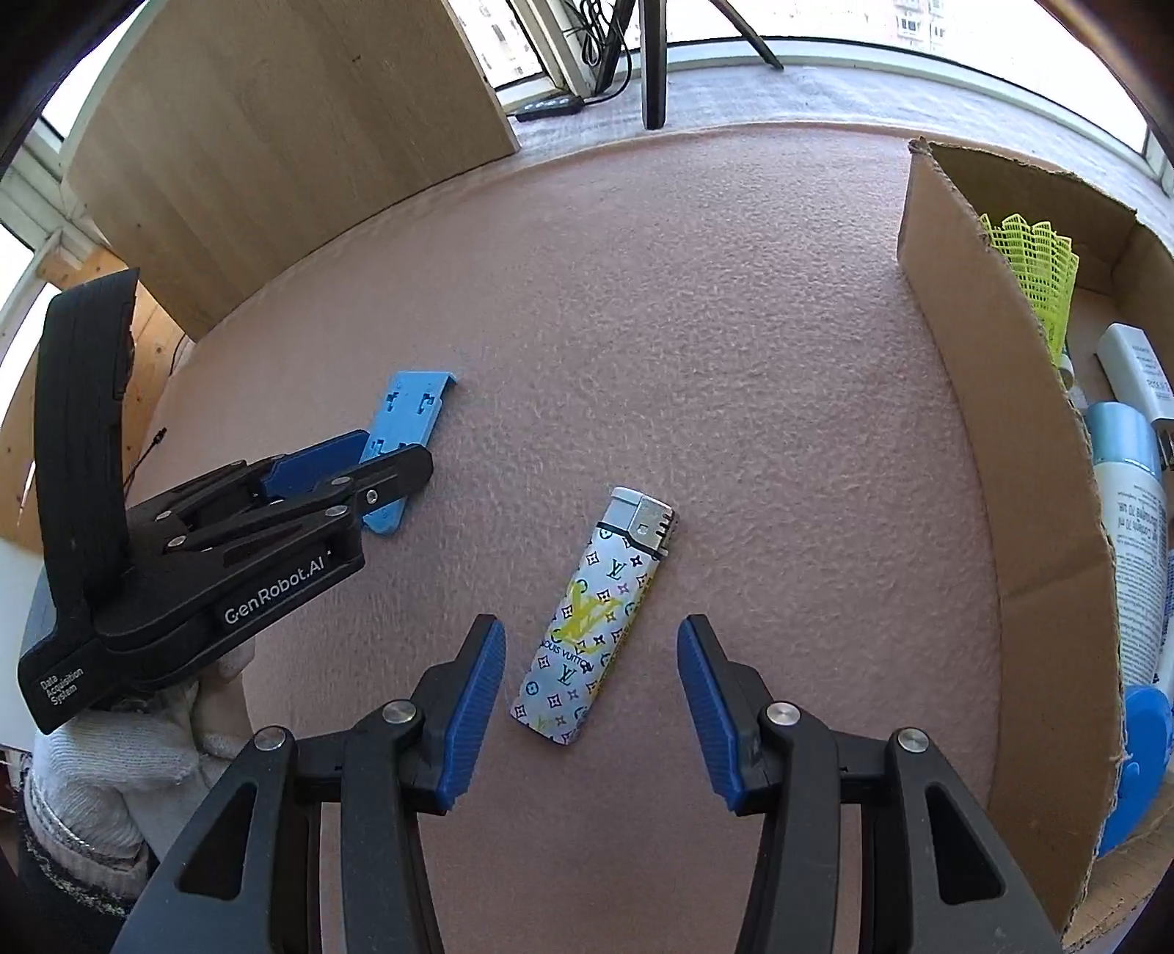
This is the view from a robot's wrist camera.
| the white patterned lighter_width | 2.3 centimeters |
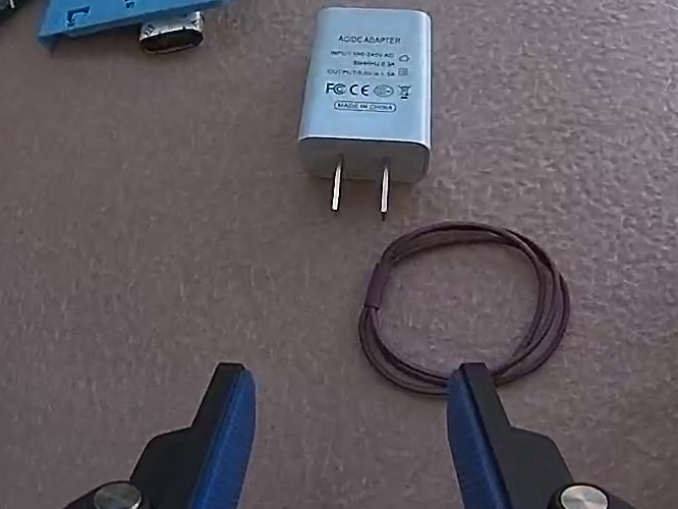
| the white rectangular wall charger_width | 3.4 centimeters |
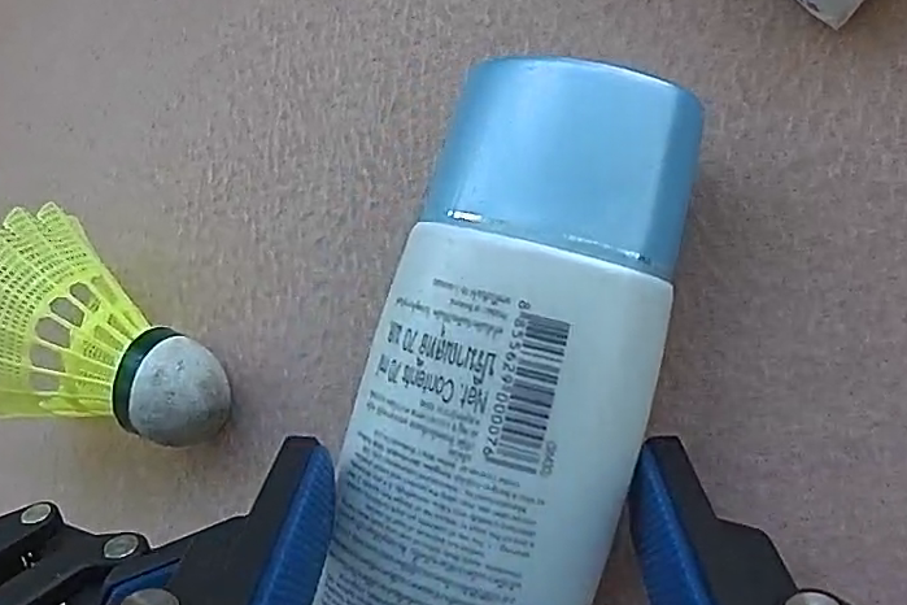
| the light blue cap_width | 3.8 centimeters |
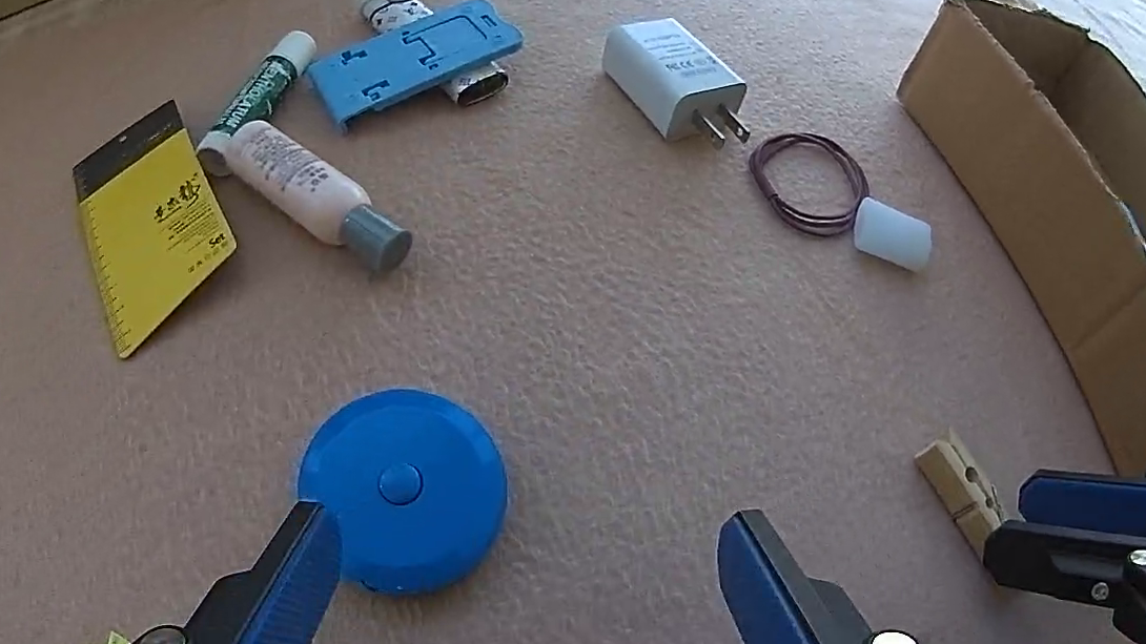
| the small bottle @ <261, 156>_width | 2.0 centimeters |
